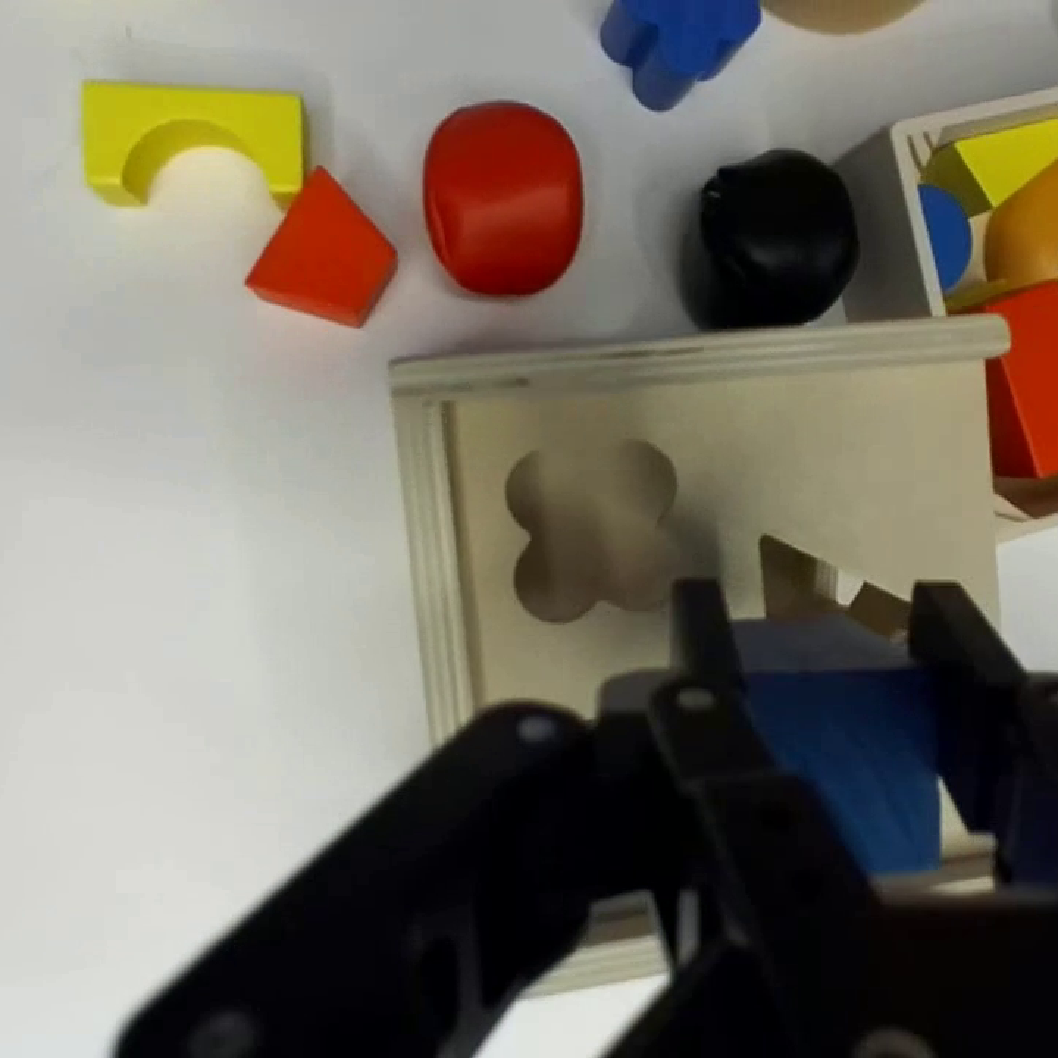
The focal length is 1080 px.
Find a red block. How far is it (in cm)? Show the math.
Pixel: (1044, 413)
Opposite edges: (1004, 296), (1056, 472)
Apparent size = √((1056 - 1004)² + (472 - 296)²) = 184 px
Real size ≈ 6.0 cm
Depth = focal length × real size / apparent size = 1080 × 6.0 / 184 = 35.2 cm
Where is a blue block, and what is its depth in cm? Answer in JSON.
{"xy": [841, 722], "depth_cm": 15.3}
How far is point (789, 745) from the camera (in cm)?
15.4
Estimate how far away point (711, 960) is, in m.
0.089
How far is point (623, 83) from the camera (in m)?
0.365
